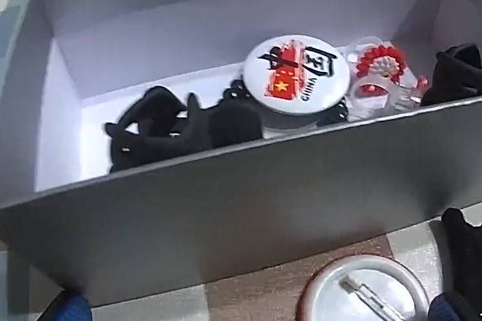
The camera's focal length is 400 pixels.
Measure the width of the round white badge at pixel (296, 73) from the image.

About 4.2 centimeters across.

Estimate the real-world distance between the grey box at pixel (173, 17) and the round pin badge at pixel (364, 307).

They're about 12.5 centimeters apart.

